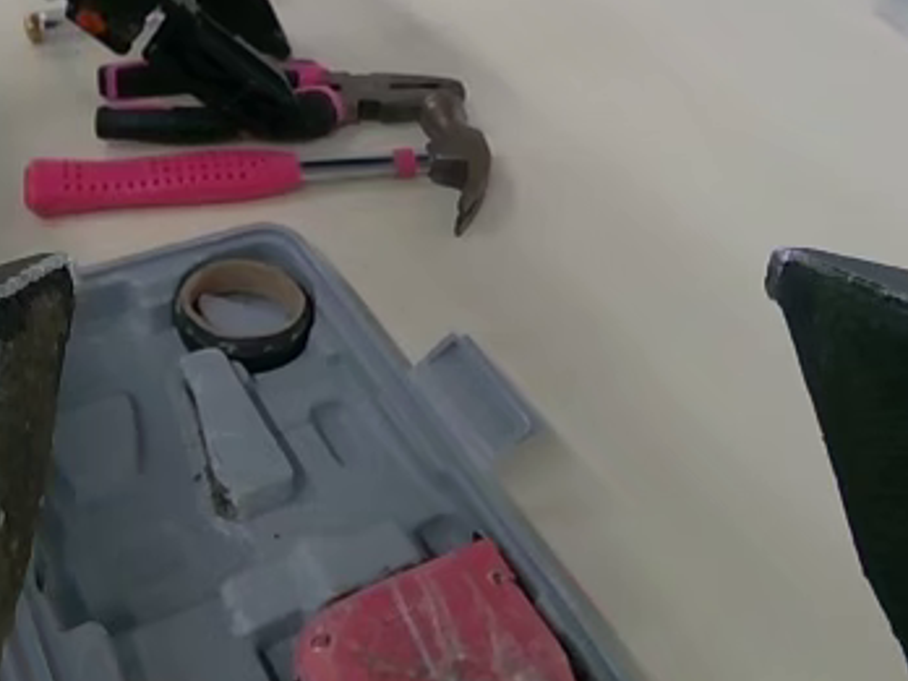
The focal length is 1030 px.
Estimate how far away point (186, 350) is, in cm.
31.6
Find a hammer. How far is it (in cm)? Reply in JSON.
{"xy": [61, 186], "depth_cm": 37.0}
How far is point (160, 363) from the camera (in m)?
0.311
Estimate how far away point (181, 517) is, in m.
0.269
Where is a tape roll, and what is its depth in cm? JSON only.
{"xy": [230, 277], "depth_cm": 33.3}
